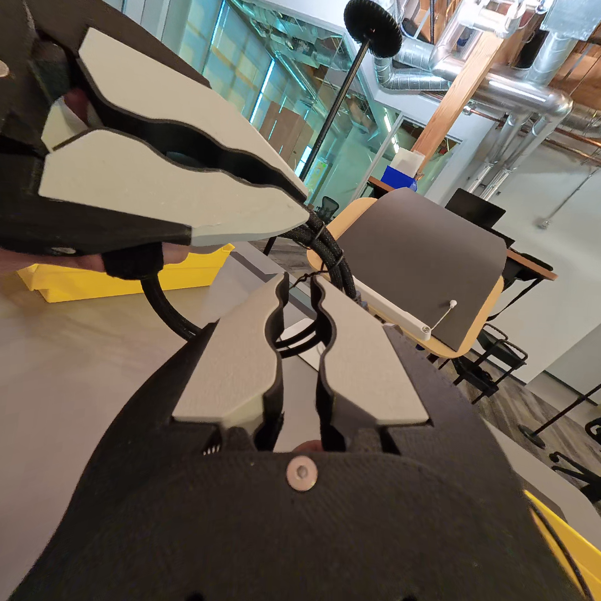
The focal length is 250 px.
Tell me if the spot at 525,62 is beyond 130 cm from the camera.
yes
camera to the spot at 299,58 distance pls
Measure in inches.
177
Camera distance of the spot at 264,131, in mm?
3783
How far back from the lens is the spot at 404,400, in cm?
7
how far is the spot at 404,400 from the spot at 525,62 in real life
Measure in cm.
429
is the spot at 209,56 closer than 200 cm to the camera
no
